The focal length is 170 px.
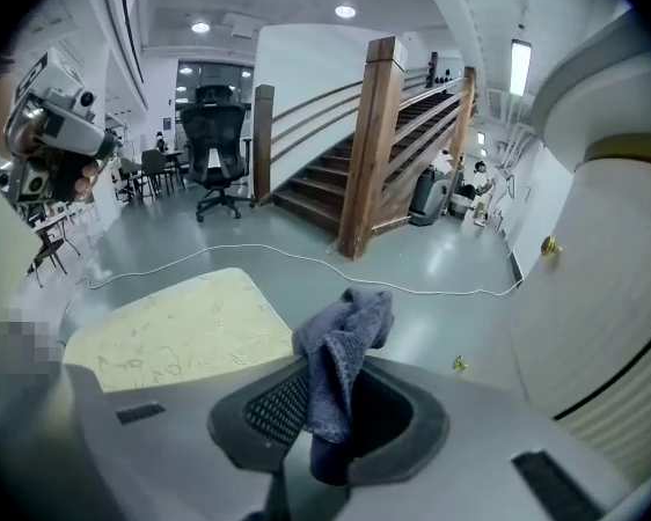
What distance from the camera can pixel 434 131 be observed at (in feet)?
3.992

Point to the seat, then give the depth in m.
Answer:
(188, 328), 0.172 m

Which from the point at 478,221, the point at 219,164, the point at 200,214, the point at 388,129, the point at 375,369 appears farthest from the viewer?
the point at 478,221

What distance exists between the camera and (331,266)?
105.9 cm

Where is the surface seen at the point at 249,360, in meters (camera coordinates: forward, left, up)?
(0.156, 0.079, -0.102)

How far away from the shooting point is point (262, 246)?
118.7cm

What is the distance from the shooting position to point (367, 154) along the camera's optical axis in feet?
2.680

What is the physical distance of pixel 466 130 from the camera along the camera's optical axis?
5.335ft

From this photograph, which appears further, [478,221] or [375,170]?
[478,221]

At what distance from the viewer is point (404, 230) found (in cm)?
172.3

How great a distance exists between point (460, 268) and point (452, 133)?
1.876 meters

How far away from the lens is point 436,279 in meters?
1.044

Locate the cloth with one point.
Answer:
(344,347)

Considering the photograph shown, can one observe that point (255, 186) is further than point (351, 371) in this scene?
Yes

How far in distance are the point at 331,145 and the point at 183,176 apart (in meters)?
3.096

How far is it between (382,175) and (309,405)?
1.058 m

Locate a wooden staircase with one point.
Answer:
[401, 127]

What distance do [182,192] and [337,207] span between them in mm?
2818

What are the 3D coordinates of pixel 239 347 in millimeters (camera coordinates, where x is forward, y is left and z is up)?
(166, 94, -93)

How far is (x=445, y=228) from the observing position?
2066mm
